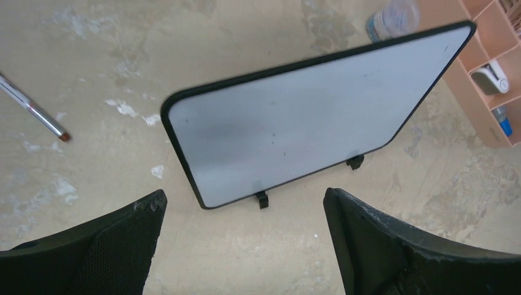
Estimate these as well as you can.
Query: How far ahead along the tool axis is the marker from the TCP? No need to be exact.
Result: 160 millimetres
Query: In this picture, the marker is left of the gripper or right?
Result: left
